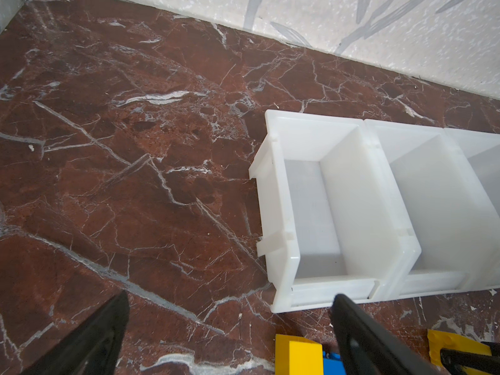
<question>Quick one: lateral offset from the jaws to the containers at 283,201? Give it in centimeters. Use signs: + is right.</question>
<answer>4.7</answer>
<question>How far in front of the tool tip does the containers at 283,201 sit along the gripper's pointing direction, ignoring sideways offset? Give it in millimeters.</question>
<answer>93</answer>
